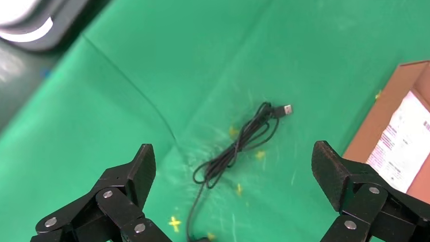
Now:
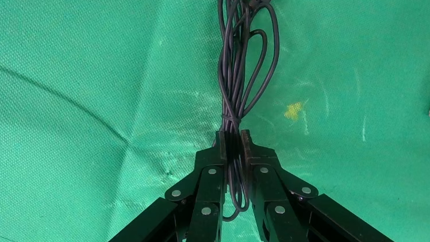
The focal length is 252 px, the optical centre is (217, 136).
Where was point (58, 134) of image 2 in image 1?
[146, 126]
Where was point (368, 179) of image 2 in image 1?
[290, 208]
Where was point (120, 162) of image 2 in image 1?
[168, 151]
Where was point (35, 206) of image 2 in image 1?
[117, 159]
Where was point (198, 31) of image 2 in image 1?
[228, 101]
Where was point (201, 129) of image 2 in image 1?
[213, 148]
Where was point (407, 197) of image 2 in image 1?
[310, 228]
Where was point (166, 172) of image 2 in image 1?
[188, 164]
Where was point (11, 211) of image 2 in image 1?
[104, 157]
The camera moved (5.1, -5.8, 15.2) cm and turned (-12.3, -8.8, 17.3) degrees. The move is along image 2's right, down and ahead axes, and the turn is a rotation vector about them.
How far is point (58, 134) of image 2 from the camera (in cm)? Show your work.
In image 1: (146, 126)
Lens distortion: small
Corrected for the turn = (146, 126) rotated by (12.3, 8.8, -17.3) degrees = (177, 88)
Shift in x = 177 - 58 = 119 px
Pixels from centre = 177 - 217 = -40 px
Depth = (focal length * move right - pixels from centre * move ahead) / shift = (252 * 5.1 - (-40) * 15.2) / 119 = (1285.2 - (-608)) / 119 = 1893.2 / 119 = 15.9 cm
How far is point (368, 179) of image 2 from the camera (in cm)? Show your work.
In image 1: (290, 208)
Lens distortion: small
Corrected for the turn = (290, 208) rotated by (12.3, 8.8, -17.3) degrees = (342, 124)
Shift in y = 124 - 179 = -55 px
Pixels from centre = 124 - 136 = -12 px
Depth = (focal length * move down - pixels from centre * move ahead) / shift = (252 * (-5.8) - (-12) * 15.2) / (-55) = (-1461.6 - (-182.4)) / (-55) = -1279.2 / (-55) = 23.3 cm
